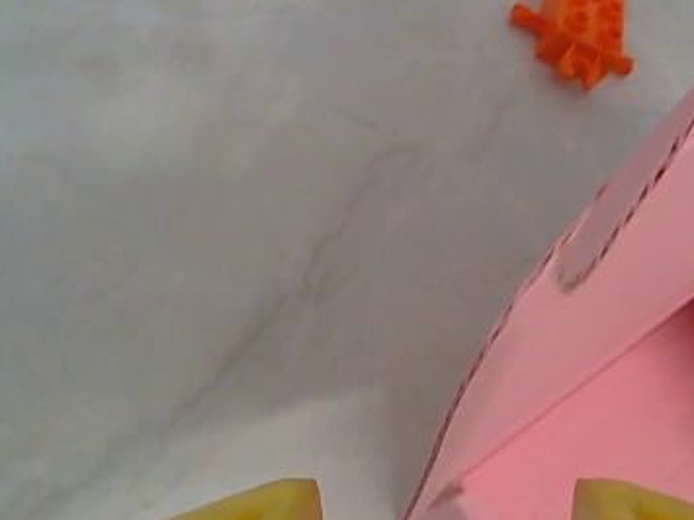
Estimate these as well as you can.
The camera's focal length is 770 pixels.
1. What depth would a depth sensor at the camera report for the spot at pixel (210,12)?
26.9cm
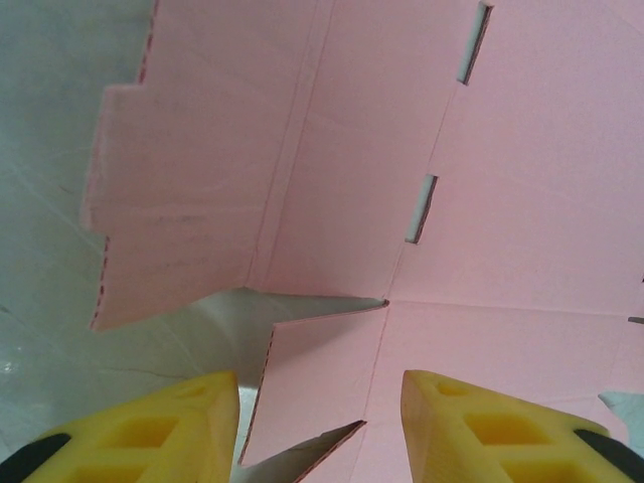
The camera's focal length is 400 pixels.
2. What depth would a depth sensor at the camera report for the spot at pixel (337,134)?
9.5cm
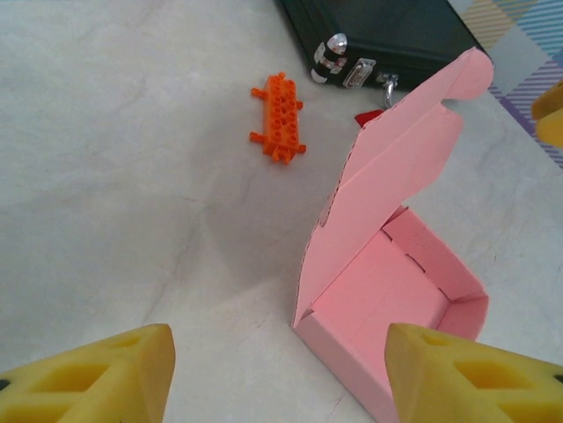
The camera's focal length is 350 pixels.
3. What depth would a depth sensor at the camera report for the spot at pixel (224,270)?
27.0cm
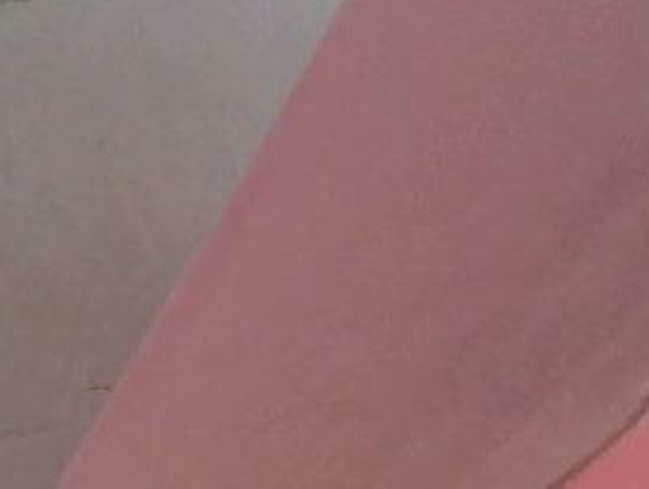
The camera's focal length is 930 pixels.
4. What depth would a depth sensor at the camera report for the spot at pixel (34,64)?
13.6cm
